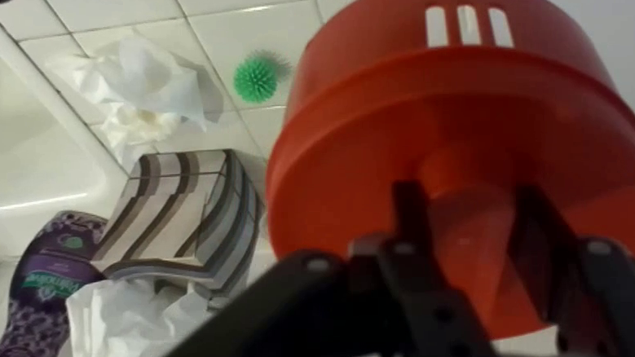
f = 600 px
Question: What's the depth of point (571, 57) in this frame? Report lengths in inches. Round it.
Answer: 6 in

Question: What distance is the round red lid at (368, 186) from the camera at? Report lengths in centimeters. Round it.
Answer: 16 cm

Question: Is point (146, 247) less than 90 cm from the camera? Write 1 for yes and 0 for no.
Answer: 1

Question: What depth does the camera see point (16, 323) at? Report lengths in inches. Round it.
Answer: 27 in

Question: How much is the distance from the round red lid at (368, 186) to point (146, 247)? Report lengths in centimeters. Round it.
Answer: 45 cm

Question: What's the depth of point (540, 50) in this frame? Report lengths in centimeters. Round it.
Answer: 15 cm

